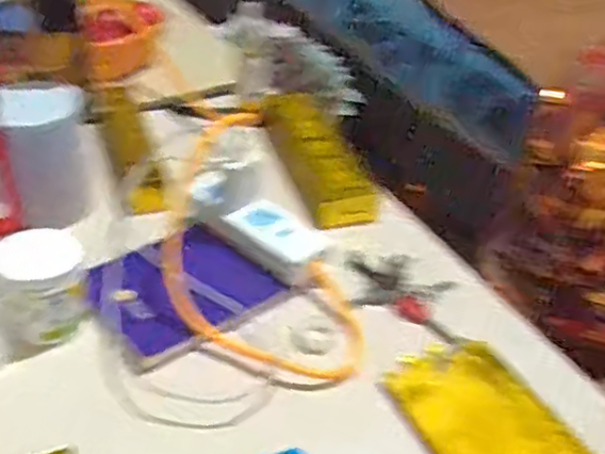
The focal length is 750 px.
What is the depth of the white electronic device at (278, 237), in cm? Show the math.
Endpoints: (218, 220), (306, 280)
True span ≈ 10.9 cm
Apparent span = sqrt((306 - 218)^2 + (280 - 220)^2) = 107 px
Distance from the camera = focal length * true span / apparent span = 750 * 10.9 / 107 = 76.4 cm
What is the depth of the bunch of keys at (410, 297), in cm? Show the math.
Endpoints: (348, 254), (460, 342)
True span ≈ 14.1 cm
Apparent span = sqrt((460 - 348)^2 + (342 - 254)^2) = 142 px
Distance from the camera = focal length * true span / apparent span = 750 * 14.1 / 142 = 74.5 cm
